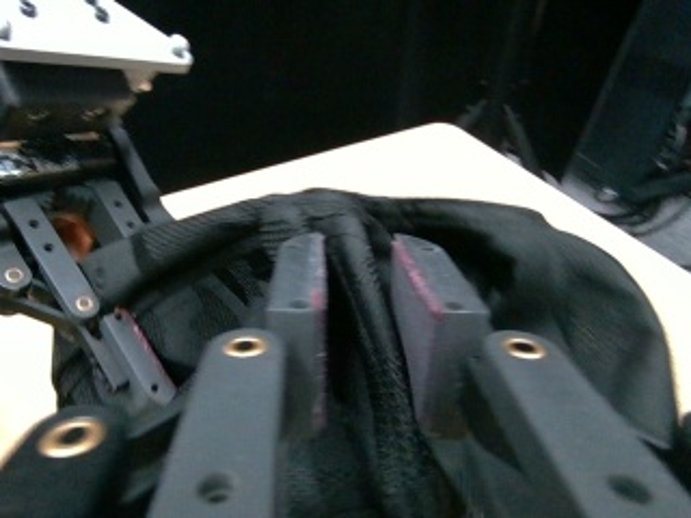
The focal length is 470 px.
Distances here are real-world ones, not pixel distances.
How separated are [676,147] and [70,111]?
1.611m

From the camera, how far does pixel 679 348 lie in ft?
1.238

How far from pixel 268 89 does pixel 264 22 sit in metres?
0.126

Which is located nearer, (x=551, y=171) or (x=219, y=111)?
(x=219, y=111)

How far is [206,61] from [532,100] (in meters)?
0.861

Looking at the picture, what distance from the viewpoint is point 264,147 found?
1018 millimetres

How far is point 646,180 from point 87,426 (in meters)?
1.600

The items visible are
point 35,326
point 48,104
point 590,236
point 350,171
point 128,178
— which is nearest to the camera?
point 48,104

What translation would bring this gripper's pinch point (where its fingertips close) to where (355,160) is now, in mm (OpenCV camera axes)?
(9, -129, 473)

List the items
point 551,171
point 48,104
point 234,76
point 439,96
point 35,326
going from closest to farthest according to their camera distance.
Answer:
point 48,104
point 35,326
point 234,76
point 439,96
point 551,171

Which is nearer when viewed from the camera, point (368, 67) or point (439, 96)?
point (368, 67)

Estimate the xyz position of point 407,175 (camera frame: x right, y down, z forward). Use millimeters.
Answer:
(72, -98, 561)

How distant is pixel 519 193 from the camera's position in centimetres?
53.3

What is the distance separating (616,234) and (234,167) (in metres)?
0.750

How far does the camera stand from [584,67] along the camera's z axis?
118.8cm

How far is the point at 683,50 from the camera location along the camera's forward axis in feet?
3.625

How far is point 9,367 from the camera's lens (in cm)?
35.2

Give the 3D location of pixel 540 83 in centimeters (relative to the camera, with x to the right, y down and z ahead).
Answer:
(50.3, -45.6, 123.9)

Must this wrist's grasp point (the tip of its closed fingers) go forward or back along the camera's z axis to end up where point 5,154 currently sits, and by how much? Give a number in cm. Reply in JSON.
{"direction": "forward", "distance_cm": 4.5}

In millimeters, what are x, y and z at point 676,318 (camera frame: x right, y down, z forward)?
(273, 49, 401)

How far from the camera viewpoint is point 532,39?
1140 millimetres

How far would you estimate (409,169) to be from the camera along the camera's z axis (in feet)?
1.876

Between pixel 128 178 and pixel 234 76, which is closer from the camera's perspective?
pixel 128 178

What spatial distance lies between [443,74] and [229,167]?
1.867ft

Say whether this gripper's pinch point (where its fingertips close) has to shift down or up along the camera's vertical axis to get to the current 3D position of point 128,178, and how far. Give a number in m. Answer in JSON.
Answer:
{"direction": "up", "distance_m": 0.040}

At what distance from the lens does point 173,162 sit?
3.036 feet

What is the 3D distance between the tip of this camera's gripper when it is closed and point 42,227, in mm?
119
